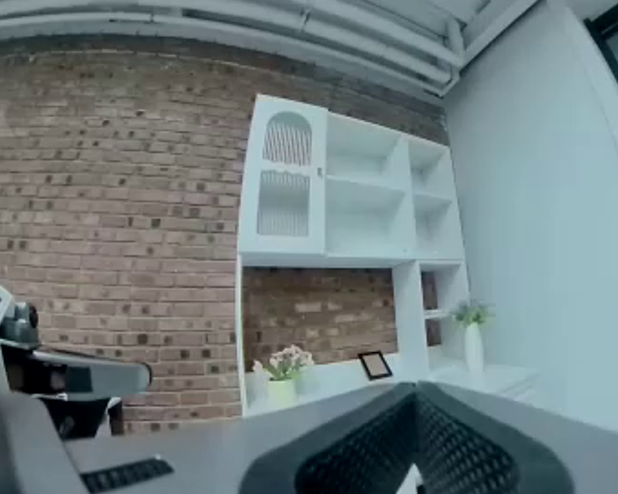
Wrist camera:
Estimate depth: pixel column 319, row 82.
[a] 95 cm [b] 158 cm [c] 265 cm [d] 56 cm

[b]

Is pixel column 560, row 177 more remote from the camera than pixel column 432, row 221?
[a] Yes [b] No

[b]

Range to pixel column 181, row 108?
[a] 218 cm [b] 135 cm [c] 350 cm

[b]

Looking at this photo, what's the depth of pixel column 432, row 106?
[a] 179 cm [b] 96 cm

[a]

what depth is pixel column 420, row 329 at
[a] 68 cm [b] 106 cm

[b]

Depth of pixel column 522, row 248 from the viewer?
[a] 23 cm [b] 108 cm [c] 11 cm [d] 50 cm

[b]

